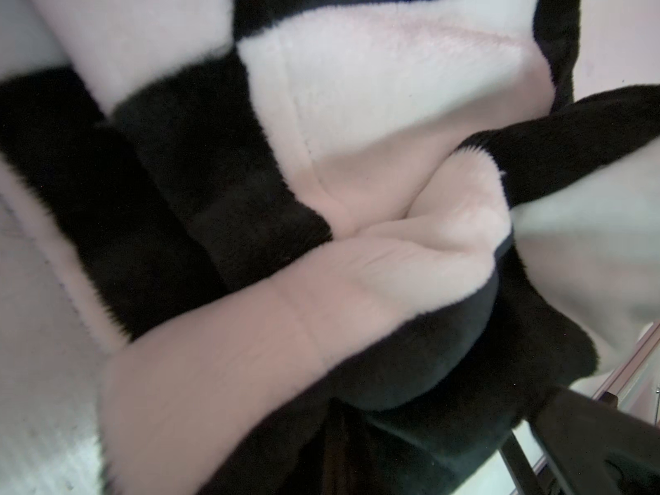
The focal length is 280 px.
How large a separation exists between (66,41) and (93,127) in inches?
0.72

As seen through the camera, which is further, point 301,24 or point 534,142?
point 534,142

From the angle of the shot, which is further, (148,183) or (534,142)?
(534,142)

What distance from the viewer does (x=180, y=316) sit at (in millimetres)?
92

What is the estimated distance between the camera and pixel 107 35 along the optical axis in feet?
0.22

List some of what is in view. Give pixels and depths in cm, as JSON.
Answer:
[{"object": "pillowcase", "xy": [364, 107], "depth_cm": 9.9}]

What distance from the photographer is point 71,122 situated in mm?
73

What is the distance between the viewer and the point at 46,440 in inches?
3.38

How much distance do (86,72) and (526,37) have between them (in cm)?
17.4

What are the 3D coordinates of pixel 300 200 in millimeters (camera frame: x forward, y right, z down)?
(99, -10, -16)

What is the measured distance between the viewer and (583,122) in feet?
0.36

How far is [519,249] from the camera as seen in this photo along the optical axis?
121 millimetres

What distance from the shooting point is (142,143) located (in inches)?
3.05

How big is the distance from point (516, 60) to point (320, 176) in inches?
4.24

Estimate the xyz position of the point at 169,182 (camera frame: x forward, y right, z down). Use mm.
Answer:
(83, -48, -19)

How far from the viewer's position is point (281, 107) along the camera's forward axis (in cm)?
9.0
